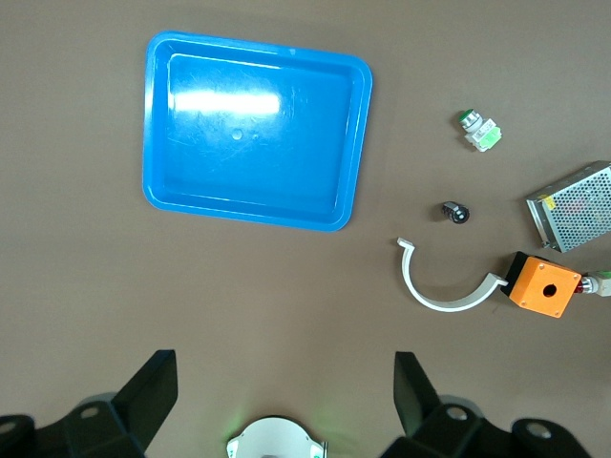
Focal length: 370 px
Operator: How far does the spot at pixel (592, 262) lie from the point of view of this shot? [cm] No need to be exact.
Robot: 63 cm
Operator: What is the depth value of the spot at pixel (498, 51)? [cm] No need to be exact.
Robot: 55 cm
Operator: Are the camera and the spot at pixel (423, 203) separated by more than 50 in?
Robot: No
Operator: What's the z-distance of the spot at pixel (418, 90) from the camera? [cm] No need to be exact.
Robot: 57 cm
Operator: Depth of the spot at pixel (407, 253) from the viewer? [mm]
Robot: 609 mm
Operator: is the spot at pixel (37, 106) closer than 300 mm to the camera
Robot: No
